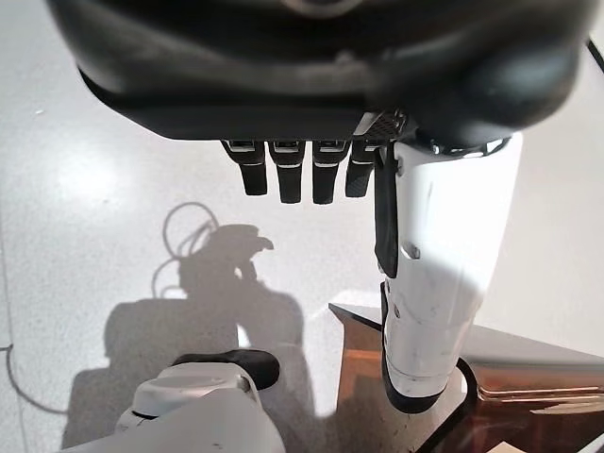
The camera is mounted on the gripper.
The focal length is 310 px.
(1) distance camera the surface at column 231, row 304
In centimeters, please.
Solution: Depth: 57.8 centimeters.
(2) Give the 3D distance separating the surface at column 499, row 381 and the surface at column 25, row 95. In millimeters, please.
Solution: It's about 860 millimeters.
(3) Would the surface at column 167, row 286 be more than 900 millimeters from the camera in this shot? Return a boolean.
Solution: False
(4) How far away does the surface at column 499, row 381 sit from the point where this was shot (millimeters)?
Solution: I'd estimate 299 millimeters.
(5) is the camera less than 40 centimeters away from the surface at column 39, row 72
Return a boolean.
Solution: False
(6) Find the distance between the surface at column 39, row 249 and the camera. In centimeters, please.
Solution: Roughly 51.7 centimeters from the viewpoint.
